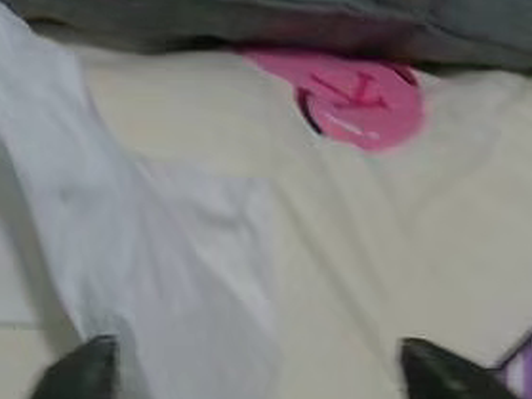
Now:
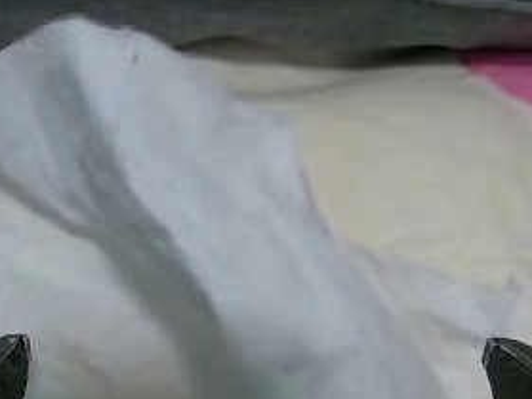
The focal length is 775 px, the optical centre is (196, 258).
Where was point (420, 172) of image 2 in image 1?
[194, 118]
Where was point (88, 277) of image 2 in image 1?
out of view
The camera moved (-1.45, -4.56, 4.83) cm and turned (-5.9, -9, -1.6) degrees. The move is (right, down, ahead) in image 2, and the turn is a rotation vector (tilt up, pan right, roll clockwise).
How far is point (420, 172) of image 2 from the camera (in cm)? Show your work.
Same point in image 1: (194, 118)
Lens distortion: small
Without the rotation = (194, 118) rotated by (5.9, 9, 1.6) degrees = (323, 33)
Shift in y = 33 − 172 = -139 px
Pixels from centre = 33 − 258 = -225 px
Depth = (focal length × move down − pixels from centre × move ahead) / shift = (775 × (-4.56) − (-225) × 4.83) / (-139) = (-3534 − (-1086.75)) / (-139) = -2447.25 / (-139) = 17.6 cm
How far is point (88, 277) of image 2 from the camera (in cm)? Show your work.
Same point in image 1: out of view, so can't triangulate
Estimated depth ≈ 14.6 cm
